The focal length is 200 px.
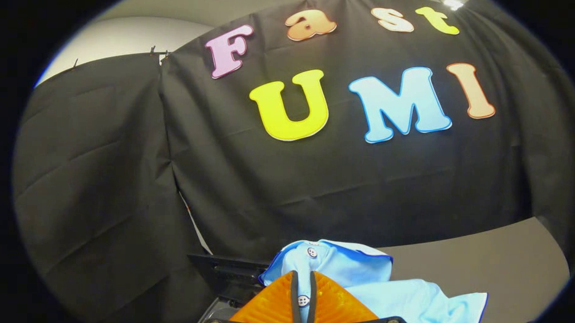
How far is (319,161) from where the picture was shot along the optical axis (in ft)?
2.695

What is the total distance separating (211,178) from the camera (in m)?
0.885

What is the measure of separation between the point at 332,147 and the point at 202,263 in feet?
2.177

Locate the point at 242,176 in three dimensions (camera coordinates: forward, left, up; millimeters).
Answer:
(889, 203, -73)

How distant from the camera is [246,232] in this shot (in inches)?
35.39

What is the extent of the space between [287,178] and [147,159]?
0.679 metres

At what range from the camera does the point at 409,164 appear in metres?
0.690

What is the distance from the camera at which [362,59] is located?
695 millimetres

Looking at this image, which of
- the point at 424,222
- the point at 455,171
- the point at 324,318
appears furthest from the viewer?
the point at 424,222

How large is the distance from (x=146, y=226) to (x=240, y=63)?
0.953 m

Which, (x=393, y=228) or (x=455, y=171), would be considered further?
(x=393, y=228)

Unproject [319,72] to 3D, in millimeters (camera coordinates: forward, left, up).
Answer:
(770, -122, 440)

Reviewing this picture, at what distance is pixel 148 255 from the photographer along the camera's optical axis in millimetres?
642

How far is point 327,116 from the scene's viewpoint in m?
0.793

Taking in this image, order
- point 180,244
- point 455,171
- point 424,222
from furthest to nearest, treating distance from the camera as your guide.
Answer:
point 180,244
point 424,222
point 455,171

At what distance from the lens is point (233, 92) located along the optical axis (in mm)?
869

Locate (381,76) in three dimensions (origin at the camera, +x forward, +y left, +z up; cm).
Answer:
(67.7, -35.7, 40.7)

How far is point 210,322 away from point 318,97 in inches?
33.27

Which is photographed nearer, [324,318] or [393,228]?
[324,318]

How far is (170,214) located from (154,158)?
0.312 metres

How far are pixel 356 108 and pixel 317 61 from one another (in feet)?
0.976

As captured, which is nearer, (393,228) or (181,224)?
(393,228)

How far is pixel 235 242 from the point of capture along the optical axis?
2.942 ft
